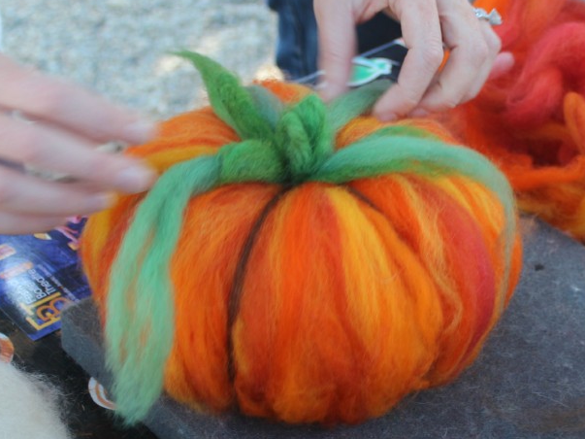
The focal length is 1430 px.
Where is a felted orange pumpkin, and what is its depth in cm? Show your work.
Location: (299, 259)
Edge pixels: (90, 280), (517, 235)
Size in the image = sqrt((517 - 90)^2 + (280 - 235)^2) = 429 px
Physical size: about 17.6 cm
Distance from the camera = focal length * physical size / size in the image = 1430 * 17.6 / 429 = 58.7 cm
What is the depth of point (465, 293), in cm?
59.4
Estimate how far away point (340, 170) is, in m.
0.61
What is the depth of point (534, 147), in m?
0.77
